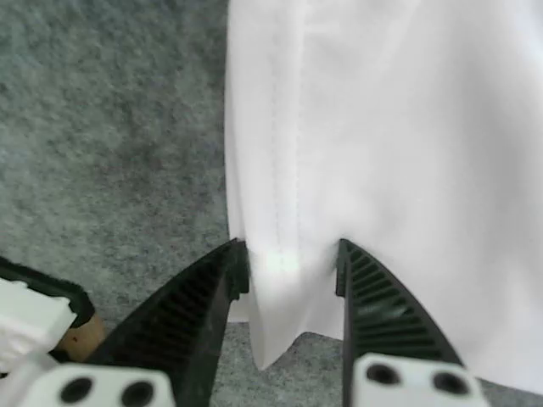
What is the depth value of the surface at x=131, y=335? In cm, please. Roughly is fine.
9
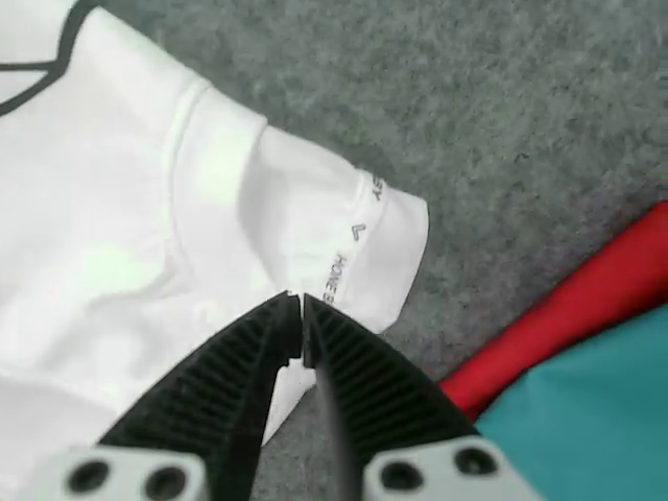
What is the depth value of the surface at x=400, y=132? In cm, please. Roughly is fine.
15
